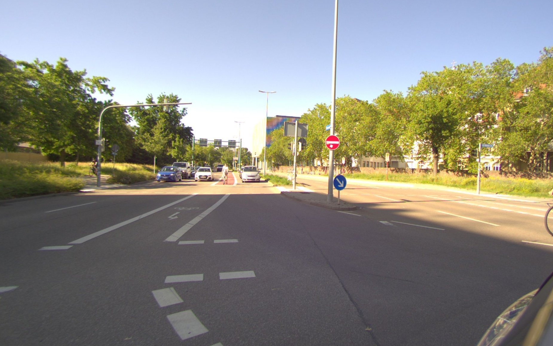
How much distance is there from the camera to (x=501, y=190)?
72.7 feet

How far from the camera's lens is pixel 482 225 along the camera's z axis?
7.91 meters

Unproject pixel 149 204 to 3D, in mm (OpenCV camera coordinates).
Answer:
(-5010, 1179, 11623)

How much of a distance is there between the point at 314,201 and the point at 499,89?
4518cm

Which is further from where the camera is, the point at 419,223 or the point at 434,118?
the point at 434,118

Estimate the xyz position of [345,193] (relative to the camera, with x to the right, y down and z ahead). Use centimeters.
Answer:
(402, 113, 1756)

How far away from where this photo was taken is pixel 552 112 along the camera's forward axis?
139 ft

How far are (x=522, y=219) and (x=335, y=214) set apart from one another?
5411 mm

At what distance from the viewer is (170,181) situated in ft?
87.2

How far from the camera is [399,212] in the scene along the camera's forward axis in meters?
10.0

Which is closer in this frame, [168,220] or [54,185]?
[168,220]

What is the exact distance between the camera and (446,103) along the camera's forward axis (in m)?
33.0

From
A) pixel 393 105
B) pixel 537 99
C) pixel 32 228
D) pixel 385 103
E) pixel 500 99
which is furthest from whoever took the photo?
pixel 393 105

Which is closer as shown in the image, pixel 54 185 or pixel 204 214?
pixel 204 214

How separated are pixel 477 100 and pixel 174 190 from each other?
50.4 meters

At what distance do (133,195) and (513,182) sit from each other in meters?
27.2

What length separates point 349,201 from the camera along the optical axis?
39.2 ft

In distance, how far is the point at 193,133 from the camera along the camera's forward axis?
252ft

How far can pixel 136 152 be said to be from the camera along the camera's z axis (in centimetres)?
6279

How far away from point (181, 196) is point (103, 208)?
15.1 ft

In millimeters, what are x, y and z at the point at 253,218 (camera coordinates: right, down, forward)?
(-671, 1271, 8708)

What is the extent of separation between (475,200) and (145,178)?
969 inches

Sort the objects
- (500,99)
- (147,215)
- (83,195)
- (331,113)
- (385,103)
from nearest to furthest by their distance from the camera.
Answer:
1. (147,215)
2. (83,195)
3. (500,99)
4. (385,103)
5. (331,113)
